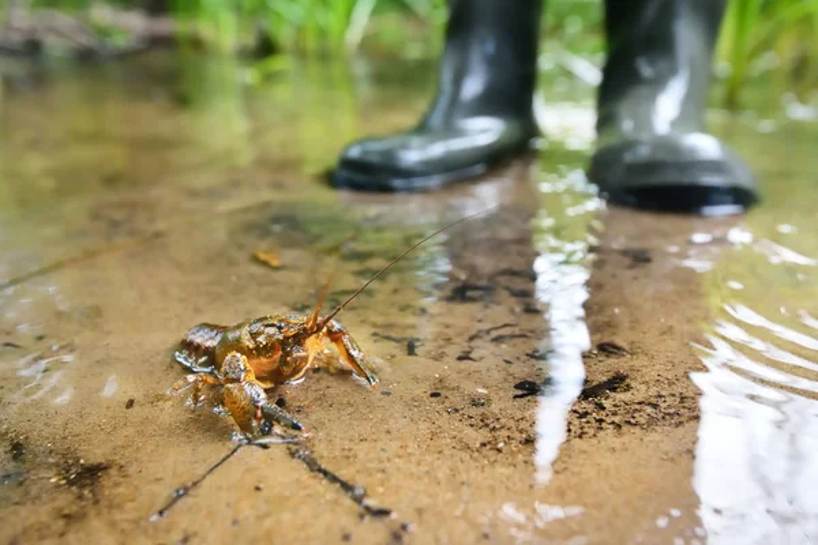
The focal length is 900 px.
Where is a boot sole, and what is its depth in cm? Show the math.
Location: (416, 180)
Endpoints: (331, 183), (531, 147)
Apparent span = sqrt((531 - 331)^2 + (183 - 147)^2) = 203 px
True span ≈ 25.0 cm
Distance from the camera = focal length * true span / apparent span = 900 * 25.0 / 203 = 110.8 cm
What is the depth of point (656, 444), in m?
0.571
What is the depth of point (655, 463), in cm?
55.5
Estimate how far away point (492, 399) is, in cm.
62.4
